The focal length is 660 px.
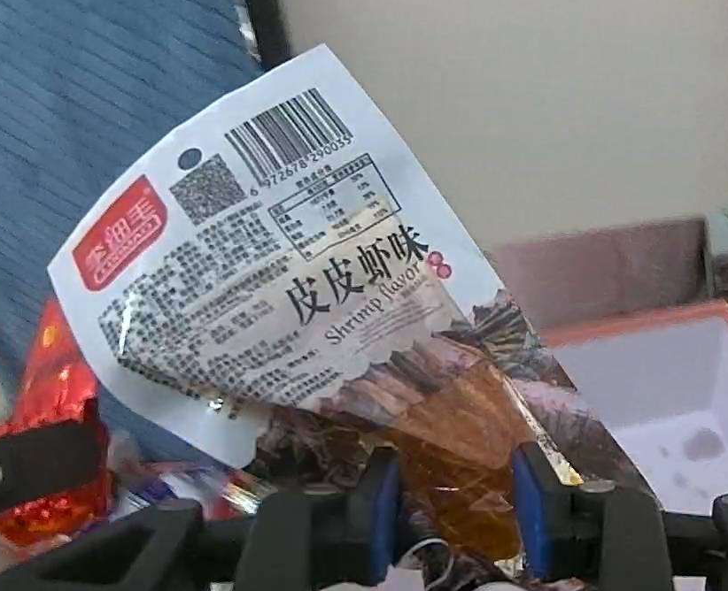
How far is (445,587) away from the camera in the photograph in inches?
4.94

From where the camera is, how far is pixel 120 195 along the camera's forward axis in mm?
157

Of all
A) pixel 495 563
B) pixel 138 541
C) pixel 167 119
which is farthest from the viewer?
pixel 167 119

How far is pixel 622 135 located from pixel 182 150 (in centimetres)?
31.2

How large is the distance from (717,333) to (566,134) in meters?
0.184

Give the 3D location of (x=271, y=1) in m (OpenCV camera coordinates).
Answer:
(-0.061, -0.181, 0.375)

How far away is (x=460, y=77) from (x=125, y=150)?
8.44 inches

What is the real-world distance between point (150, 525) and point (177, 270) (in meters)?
0.078

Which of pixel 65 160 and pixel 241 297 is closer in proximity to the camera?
pixel 241 297

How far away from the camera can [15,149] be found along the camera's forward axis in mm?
408

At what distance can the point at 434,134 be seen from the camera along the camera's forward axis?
15.95 inches

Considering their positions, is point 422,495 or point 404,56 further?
point 404,56

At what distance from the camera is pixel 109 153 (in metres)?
0.395

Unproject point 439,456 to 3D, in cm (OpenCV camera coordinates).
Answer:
(1.5, 3.3, 13.1)

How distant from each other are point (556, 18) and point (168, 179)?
28.9 centimetres

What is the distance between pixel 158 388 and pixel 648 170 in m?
0.350

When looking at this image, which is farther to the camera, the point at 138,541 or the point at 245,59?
the point at 245,59

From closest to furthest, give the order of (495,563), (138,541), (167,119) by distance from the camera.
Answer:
(138,541) < (495,563) < (167,119)

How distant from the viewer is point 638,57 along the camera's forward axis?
0.354 m

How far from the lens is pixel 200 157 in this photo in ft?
0.516

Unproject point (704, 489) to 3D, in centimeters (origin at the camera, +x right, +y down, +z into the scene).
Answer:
(24.4, 14.2, 41.3)

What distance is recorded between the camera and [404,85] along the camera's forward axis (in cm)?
39.3

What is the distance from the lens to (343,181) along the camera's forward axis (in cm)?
15.2
